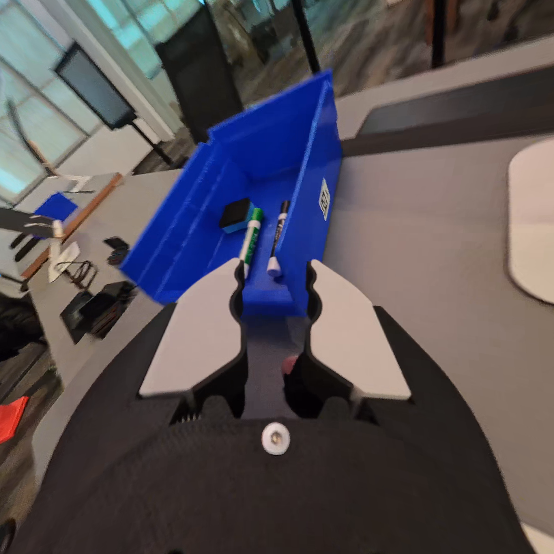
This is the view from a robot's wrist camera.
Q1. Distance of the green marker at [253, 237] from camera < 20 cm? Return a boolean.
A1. False

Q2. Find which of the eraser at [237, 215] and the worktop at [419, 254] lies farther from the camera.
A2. The more distant is the eraser.

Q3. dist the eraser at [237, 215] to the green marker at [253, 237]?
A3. It comes to 6.1 cm.

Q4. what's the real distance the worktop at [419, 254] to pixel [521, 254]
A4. About 6.6 cm apart.

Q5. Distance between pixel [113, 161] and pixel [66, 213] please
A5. It's about 349.7 cm.

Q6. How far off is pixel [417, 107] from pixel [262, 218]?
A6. 27.0 cm

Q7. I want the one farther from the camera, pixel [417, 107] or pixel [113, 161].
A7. Pixel [113, 161] is deeper.

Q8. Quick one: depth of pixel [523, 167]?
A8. 21.1 cm from the camera.

